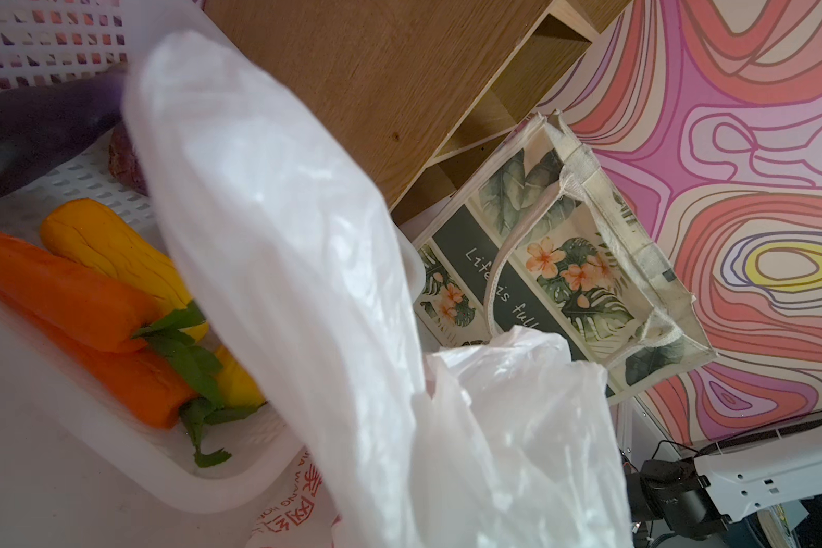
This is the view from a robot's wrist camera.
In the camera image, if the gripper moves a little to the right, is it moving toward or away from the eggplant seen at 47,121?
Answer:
away from
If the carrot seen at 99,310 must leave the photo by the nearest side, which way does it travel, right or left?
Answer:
left
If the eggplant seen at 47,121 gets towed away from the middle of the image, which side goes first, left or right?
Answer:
left
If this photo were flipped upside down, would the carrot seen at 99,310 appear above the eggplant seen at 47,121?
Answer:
yes
